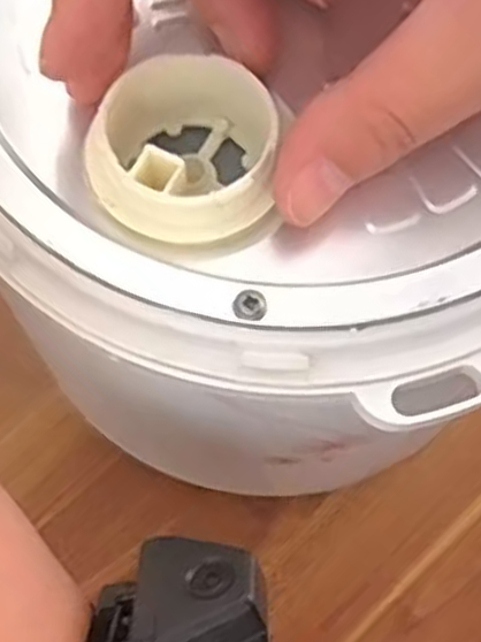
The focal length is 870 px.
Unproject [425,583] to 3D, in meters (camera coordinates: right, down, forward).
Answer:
(0.078, 0.112, 0.359)

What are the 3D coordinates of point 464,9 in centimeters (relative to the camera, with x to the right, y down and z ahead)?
(4.4, -6.0, 17.9)

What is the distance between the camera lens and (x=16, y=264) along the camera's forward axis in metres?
0.209

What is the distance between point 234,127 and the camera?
22.6 cm

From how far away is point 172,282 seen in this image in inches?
7.58

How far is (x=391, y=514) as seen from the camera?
37.0cm

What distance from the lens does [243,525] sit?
1.211ft

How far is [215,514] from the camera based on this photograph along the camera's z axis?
0.372m

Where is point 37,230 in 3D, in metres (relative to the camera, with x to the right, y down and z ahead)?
(-0.045, -0.020, 0.196)

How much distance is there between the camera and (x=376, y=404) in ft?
0.670

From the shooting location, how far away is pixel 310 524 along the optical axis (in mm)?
369

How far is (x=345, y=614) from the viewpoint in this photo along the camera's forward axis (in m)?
0.354
